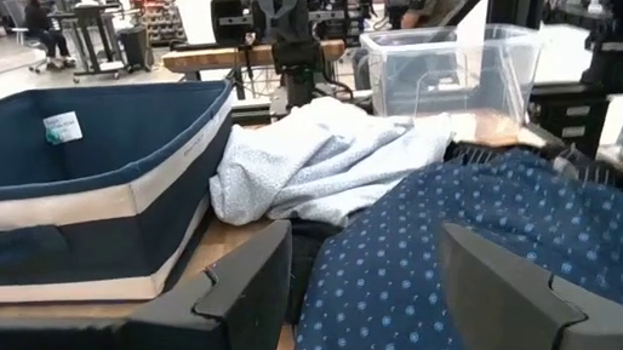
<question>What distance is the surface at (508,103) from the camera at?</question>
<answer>The camera is 621 mm from the surface at (508,103).</answer>
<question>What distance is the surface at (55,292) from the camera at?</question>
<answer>The camera is 341 mm from the surface at (55,292).</answer>
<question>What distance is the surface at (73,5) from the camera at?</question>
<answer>The camera is 3805 mm from the surface at (73,5).</answer>
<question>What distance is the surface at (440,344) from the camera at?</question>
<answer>The camera is 236 mm from the surface at (440,344).</answer>
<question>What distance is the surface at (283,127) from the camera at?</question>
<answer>The camera is 488 mm from the surface at (283,127).</answer>
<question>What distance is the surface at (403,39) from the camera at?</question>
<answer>The camera is 717 mm from the surface at (403,39).</answer>
